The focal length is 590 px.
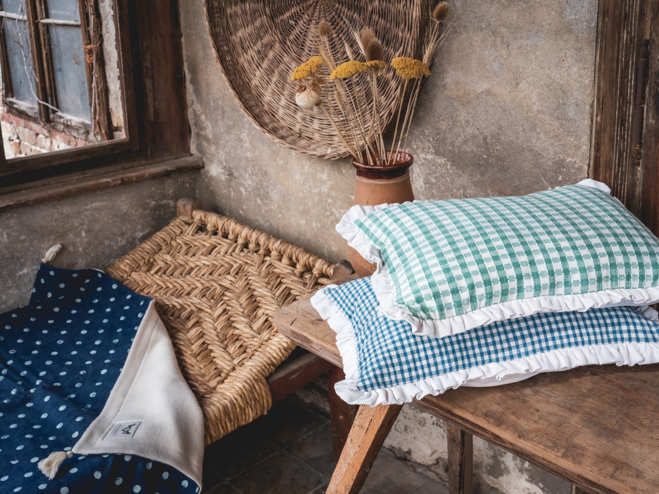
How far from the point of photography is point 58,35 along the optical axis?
8.82 ft

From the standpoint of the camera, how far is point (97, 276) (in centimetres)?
208

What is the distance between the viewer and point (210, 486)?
6.23ft

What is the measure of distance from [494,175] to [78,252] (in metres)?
1.53

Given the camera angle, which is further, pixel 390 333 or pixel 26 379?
pixel 26 379

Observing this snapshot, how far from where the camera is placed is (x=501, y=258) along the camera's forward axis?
3.01 feet

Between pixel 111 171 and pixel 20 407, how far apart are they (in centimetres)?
100

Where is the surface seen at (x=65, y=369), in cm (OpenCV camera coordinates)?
(-74, 34, 168)

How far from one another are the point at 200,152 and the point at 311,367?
1.11m

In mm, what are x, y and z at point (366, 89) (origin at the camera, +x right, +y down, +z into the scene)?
(101, -435, 1637)

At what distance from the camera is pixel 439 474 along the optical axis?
1921 mm

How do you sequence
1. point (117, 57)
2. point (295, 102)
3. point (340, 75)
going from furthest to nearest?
point (117, 57) > point (295, 102) > point (340, 75)

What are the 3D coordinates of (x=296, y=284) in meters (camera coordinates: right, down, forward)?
(-0.10, 0.12, 1.84)

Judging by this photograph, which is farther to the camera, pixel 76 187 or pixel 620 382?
pixel 76 187

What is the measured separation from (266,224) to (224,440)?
791 millimetres

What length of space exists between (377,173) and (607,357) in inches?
22.8

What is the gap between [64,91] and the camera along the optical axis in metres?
2.85

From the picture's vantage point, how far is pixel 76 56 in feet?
8.66

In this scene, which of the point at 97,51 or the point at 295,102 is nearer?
the point at 295,102

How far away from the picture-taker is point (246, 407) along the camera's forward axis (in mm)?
1571

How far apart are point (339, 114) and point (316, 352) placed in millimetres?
828

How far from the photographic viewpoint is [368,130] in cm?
151

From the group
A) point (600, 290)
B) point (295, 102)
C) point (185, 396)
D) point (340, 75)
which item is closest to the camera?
point (600, 290)
